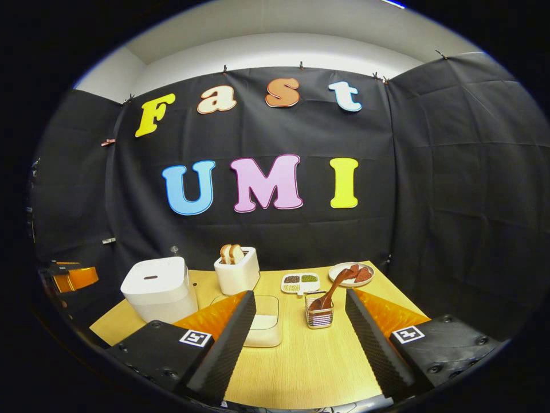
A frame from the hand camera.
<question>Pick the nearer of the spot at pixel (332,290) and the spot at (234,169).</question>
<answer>spot at pixel (332,290)</answer>
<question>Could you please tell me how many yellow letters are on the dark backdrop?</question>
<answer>Two yellow letters</answer>
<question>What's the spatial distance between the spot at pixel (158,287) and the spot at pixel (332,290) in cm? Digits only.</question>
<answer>49.8</answer>
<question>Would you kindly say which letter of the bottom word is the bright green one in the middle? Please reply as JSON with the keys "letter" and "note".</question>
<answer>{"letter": "M", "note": "The middle letter of the bottom word is pinkish purple, not bright green."}</answer>
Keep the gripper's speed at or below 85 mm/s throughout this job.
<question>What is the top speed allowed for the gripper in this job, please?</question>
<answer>85 mm/s</answer>
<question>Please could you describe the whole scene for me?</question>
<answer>A light wooden table stands in front of a dark cloth backdrop with colourful letters on it. On the table are a white lidded container, a toaster with bread in it, a clear container, a divided tray, a small basket with brown utensils and a plate. Gripper fingers reach in from both lower sides of the view.</answer>
